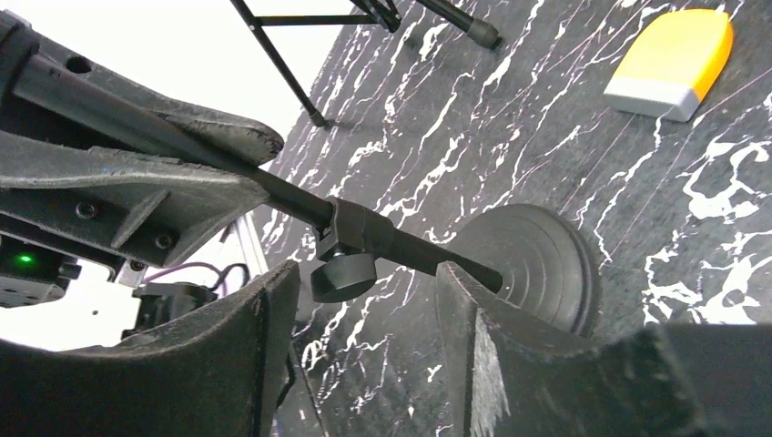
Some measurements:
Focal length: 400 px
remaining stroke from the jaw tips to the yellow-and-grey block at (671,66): 10.7 cm
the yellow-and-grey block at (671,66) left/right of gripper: right
